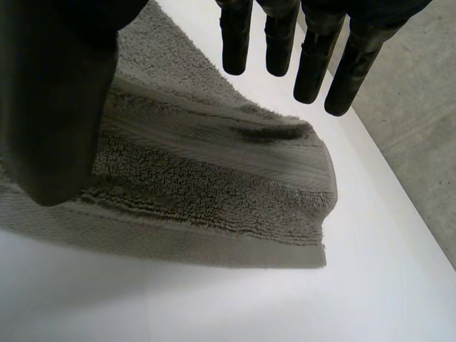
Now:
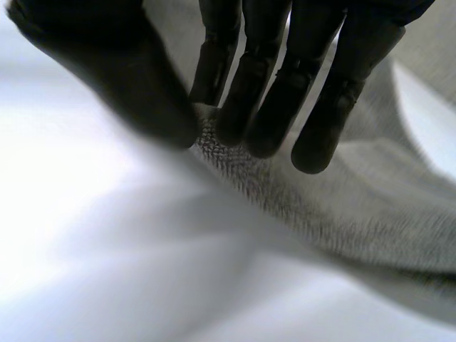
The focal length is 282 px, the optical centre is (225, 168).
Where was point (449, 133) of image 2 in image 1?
[368, 173]
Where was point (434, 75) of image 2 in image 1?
[374, 117]
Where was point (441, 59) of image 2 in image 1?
[383, 103]
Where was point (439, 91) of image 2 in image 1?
[373, 134]
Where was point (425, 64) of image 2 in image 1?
[369, 104]
